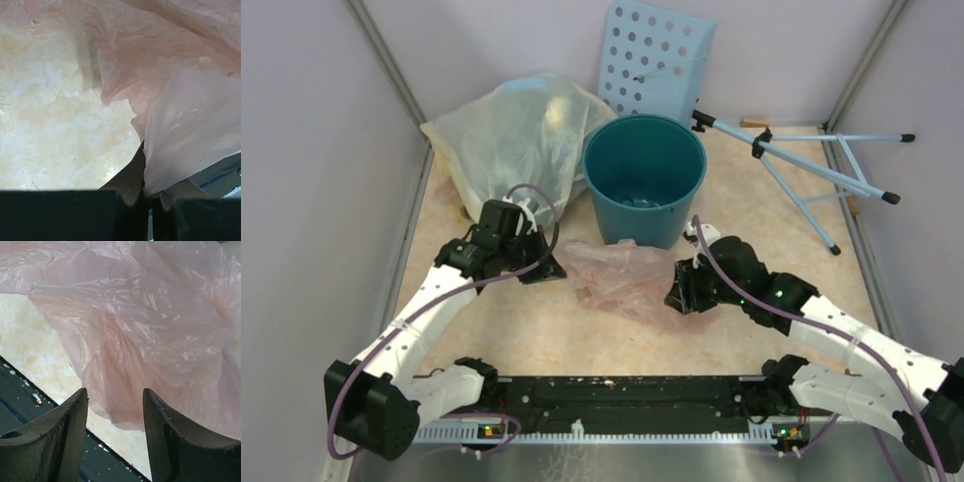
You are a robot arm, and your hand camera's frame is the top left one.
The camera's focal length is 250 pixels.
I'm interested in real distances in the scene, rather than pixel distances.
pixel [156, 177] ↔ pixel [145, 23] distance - 7 inches
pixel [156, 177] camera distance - 3 inches
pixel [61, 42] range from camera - 10 inches
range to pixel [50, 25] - 9 inches
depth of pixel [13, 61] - 9 inches
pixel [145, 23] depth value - 9 inches
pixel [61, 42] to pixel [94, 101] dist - 3 inches
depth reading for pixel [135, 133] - 13 inches
